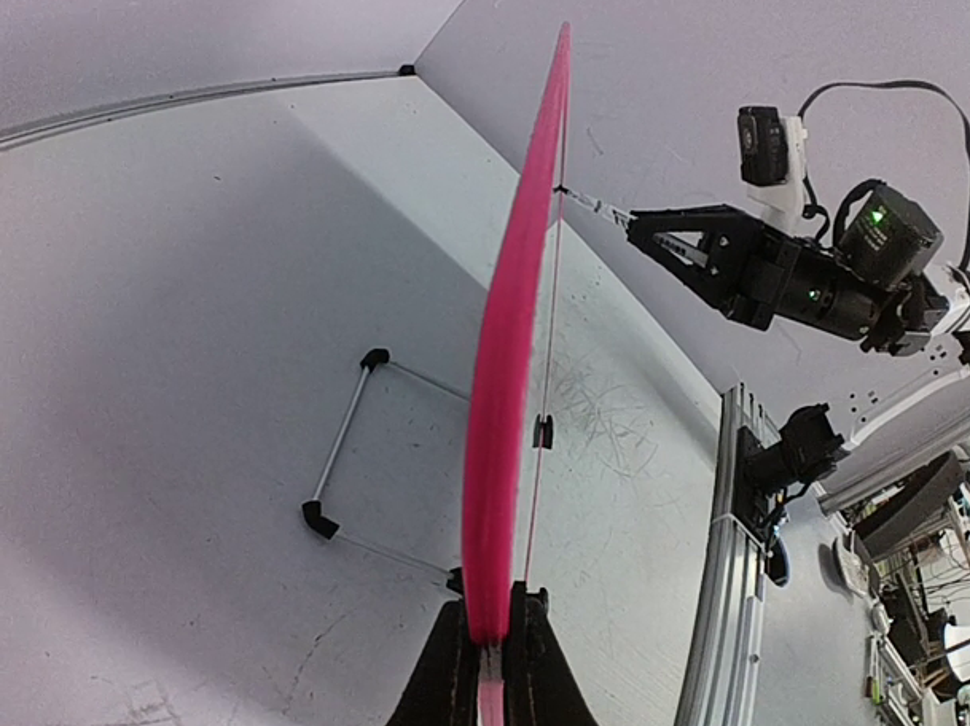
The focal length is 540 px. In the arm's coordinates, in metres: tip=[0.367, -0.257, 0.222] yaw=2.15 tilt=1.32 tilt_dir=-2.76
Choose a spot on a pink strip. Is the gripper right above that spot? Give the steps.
Pink strip: at (507, 327)
Spot straight below the gripper: (240, 693)
Offset right in the picture ≈ -0.031 m (measured parallel to the ground, though from here the point appears right of the landing spot)
Offset up in the picture ≈ 0.022 m
Picture right, in the arm's axes = (cos(yaw), sin(yaw)) = (cos(2.15), sin(2.15)) = (-0.547, 0.837)
Picture up, in the arm's axes = (-sin(yaw), cos(yaw)) = (-0.837, -0.547)
Move = offset right × picture right + offset up × picture up = -0.031 × (-0.547, 0.837) + 0.022 × (-0.837, -0.547) = (-0.001, -0.038) m
New position = tip + move = (0.367, -0.257) + (-0.001, -0.038) = (0.366, -0.295) m
Length of the move = √((-0.001)² + (-0.038)²) = 0.038 m
Lined up (within 0.02 m)? 0.038 ≥ 0.02, so no
